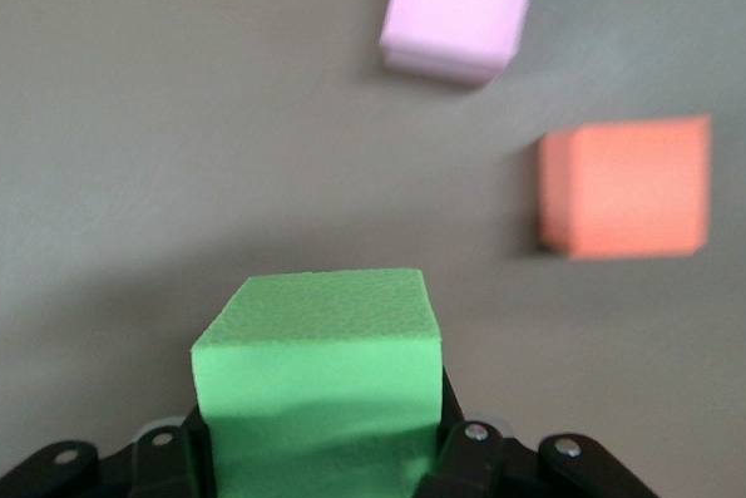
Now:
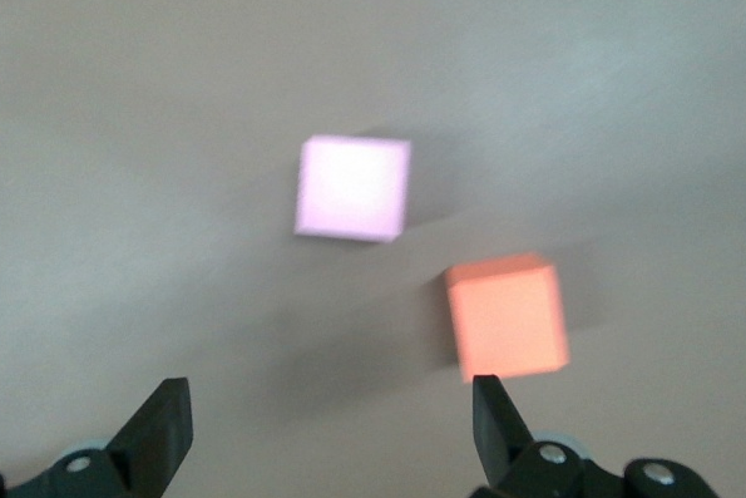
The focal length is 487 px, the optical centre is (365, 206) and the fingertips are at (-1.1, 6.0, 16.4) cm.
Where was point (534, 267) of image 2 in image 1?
[685, 116]
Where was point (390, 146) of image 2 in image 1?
out of view
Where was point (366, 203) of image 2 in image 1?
[477, 11]
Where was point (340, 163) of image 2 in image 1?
out of view
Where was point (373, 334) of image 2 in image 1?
[442, 210]
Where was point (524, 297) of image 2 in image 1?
[666, 152]
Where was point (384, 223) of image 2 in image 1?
[497, 39]
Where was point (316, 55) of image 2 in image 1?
out of view
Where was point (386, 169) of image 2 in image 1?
out of view
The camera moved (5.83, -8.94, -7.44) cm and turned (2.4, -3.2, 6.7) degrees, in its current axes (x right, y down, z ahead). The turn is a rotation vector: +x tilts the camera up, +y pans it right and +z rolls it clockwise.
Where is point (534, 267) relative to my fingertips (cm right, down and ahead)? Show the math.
In image 1: (685, 116)
Lens distortion: small
Corrected for the turn = (685, 116) rotated by (-2.4, 3.2, -6.7) degrees = (710, 95)
Disparity in x = 710 - 534 = 176 px
Pixels from centre = 710 - 365 = 345 px
Depth = (focal length * move right - pixels from centre * move ahead) / disparity = (487 * 5.83 - 345 * (-7.44)) / 176 = (2839.21 - (-2566.8)) / 176 = 5406.01 / 176 = 30.7 cm
Right of the camera = (x - centre x) * depth / focal length = (534 - 365) * 30.7 / 487 = 10.7 cm
Down from the camera = (y - centre y) * depth / focal length = (267 - 206) * 30.7 / 487 = 3.8 cm
Offset = (right, down, depth) - fingertips = (10.7, 3.8, 30.7) - (-1.1, 6.0, 16.4) = (11.8, -2.2, 14.3) cm
If I closed now, would that point be between the fingertips? no
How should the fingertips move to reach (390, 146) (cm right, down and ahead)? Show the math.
In image 1: out of view, so can't triangulate
Depth: about 29.8 cm
Right of the camera = (x - centre x) * depth / focal length = (390 - 365) * 29.8 / 487 = 1.5 cm
Down from the camera = (y - centre y) * depth / focal length = (146 - 206) * 29.8 / 487 = -3.7 cm
Offset = (right, down, depth) - fingertips = (1.5, -3.7, 29.8) - (-1.1, 6.0, 16.4) = (2.6, -9.7, 13.4) cm
If I closed now, would that point be between the fingertips? no
